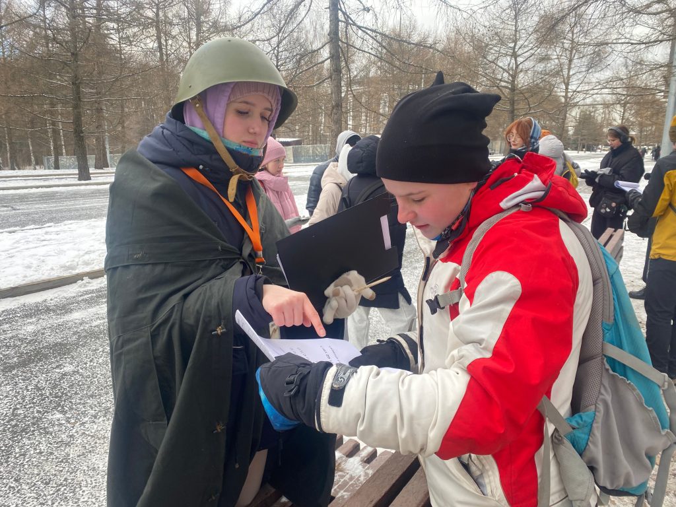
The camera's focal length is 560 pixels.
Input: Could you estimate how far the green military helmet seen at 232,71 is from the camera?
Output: The green military helmet seen at 232,71 has a depth from the camera of 1.27 m.
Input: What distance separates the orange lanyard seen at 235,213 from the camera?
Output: The camera is separated from the orange lanyard seen at 235,213 by 1.31 m.
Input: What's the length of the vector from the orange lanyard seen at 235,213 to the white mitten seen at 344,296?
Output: The straight-line distance between the orange lanyard seen at 235,213 and the white mitten seen at 344,296 is 0.35 m.
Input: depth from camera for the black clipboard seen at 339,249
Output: The scene depth at the black clipboard seen at 339,249 is 1.43 m.
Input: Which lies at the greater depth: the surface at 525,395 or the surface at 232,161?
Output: Given the surface at 525,395 and the surface at 232,161, the farther one from the lens is the surface at 232,161.
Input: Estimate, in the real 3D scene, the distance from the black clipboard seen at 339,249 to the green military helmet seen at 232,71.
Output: A string stretched from the black clipboard seen at 339,249 to the green military helmet seen at 232,71 would measure 0.49 m.
